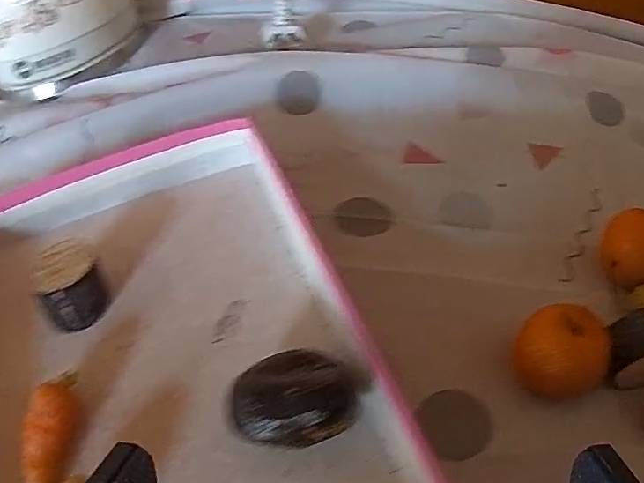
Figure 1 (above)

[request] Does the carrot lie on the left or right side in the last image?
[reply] left
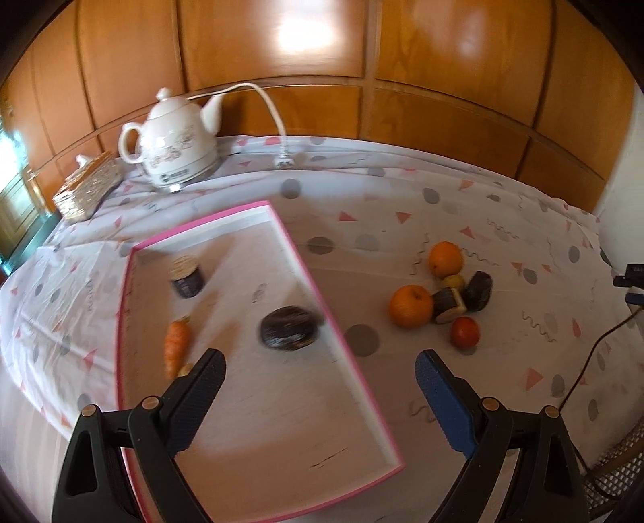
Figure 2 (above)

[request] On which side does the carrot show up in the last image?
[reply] left
